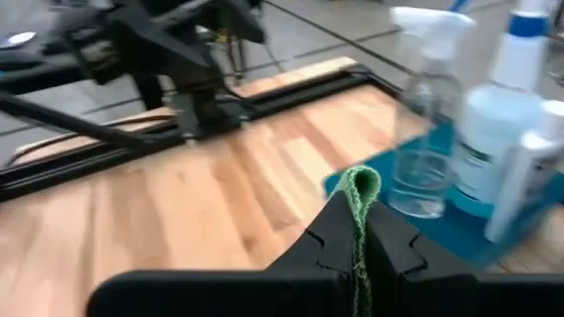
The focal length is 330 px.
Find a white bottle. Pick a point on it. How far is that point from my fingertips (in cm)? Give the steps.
Where the fingertips would meet: pixel (354, 204), depth ≈ 10.9 cm
White bottle: pixel (541, 150), depth ≈ 31.3 cm
Forward = object depth - fingertip depth = 31.3 - 10.9 = 20.4 cm
Right of the fingertips ≈ 19.9 cm
Down from the fingertips ≈ -1.6 cm
Straight-line distance = √(forward² + right² + down²) = √(20.4² + 19.9² + (-1.6)²) = 28.5 cm
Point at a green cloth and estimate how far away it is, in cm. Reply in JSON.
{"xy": [359, 183], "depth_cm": 10.2}
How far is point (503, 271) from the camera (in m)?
0.376
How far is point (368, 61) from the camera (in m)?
3.070
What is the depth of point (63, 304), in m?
0.380
